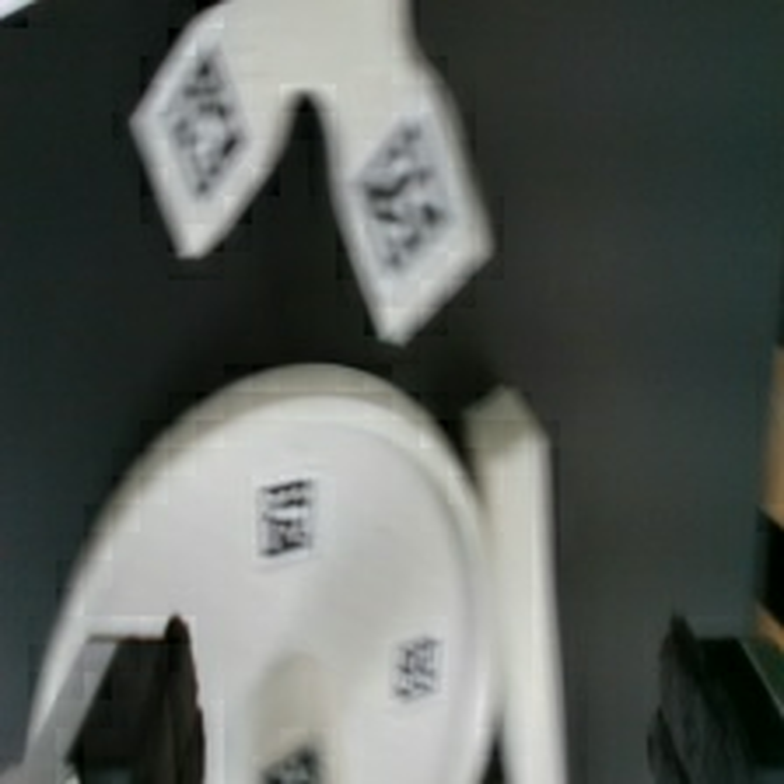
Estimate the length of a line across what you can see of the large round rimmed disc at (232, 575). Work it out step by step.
Physical span ≈ 17.1 cm
Edges: (78, 575), (484, 575)
Span in pixels = 484 - 78 = 406 px
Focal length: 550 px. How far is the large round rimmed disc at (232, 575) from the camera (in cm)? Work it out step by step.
Depth = focal length × physical span / span in pixels = 550 × 17.1 / 406 = 23.2 cm
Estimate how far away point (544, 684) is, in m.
0.277
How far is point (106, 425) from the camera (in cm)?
21.3
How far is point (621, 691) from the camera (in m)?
0.350
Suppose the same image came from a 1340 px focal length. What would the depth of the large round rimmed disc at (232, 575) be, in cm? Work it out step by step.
Depth = focal length × physical span / span in pixels = 1340 × 17.1 / 406 = 56.4 cm
